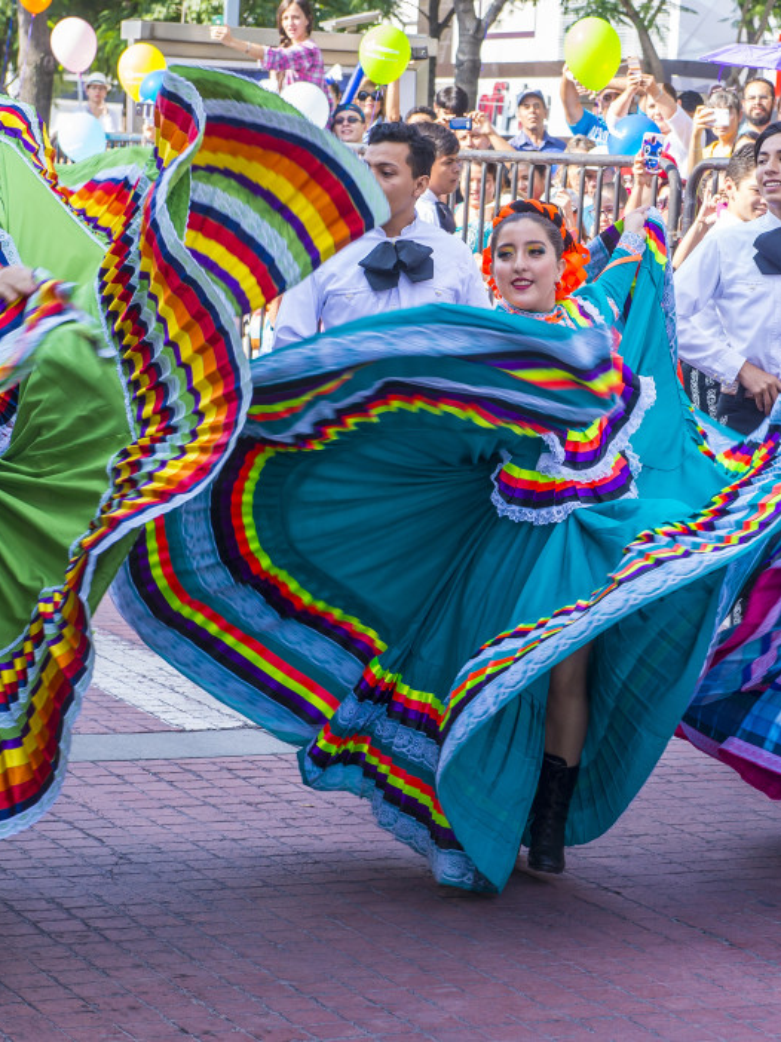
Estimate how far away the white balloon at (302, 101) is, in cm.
1099.2
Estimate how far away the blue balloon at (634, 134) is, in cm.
1083.6
